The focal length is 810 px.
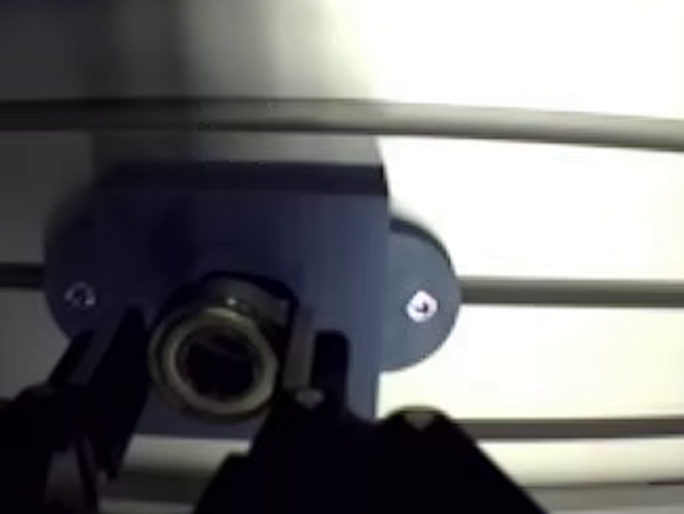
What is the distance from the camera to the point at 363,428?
132 millimetres

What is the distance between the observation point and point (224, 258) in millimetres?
201

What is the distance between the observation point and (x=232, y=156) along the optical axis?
21.5cm

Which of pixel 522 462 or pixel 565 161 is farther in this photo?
pixel 522 462

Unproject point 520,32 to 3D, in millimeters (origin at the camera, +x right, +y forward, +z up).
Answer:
(46, 202, 59)

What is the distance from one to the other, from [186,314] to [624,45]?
0.133 metres

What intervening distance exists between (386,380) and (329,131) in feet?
0.258

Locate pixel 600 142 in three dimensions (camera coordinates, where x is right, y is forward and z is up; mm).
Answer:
(73, 218, 32)

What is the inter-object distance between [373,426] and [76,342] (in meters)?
0.070

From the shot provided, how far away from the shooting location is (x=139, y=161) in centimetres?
21.3

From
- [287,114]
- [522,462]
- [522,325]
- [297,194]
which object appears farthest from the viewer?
[522,462]

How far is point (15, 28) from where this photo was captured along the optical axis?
200 mm

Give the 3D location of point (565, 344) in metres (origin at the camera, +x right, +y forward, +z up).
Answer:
(0.068, 0.240, -0.027)

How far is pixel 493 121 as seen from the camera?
218 mm

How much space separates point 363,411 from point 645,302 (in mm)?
94

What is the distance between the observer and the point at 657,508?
0.256 meters

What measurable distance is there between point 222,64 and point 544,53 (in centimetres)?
8.4

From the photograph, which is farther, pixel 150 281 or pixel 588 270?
pixel 588 270

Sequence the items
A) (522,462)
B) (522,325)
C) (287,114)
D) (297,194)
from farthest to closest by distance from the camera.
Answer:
(522,462)
(522,325)
(287,114)
(297,194)

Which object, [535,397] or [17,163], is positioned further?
[535,397]

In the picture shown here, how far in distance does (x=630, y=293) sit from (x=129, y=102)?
159 mm

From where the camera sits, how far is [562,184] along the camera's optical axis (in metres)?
0.219

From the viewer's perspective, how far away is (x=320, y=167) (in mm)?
209
